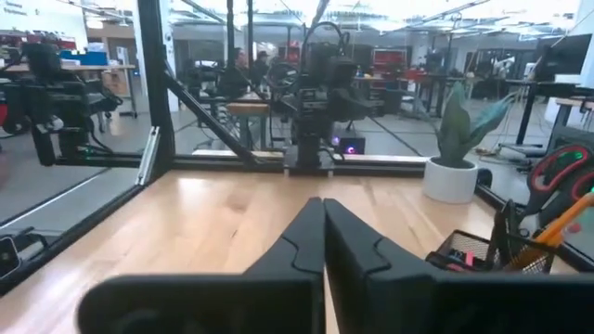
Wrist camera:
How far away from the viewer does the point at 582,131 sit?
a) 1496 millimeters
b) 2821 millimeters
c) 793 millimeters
b)
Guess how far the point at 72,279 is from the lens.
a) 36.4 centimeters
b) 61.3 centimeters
a)
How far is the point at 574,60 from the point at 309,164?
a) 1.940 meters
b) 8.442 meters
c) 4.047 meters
c)
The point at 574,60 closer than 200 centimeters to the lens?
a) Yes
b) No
b)
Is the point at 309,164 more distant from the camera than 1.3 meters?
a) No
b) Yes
a)
